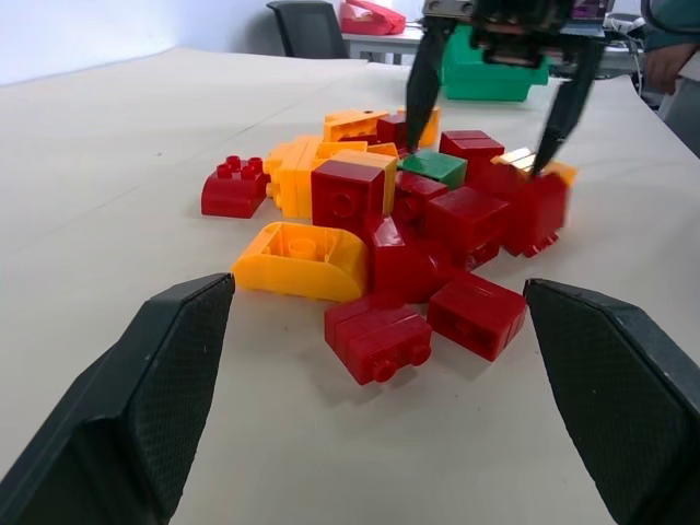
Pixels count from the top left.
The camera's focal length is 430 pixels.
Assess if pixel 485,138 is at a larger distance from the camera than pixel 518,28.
Yes
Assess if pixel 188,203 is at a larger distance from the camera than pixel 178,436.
Yes
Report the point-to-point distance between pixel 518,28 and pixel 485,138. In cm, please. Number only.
9.4
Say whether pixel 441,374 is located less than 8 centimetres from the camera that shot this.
No
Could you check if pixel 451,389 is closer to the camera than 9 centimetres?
No
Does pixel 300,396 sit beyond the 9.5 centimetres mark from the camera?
Yes
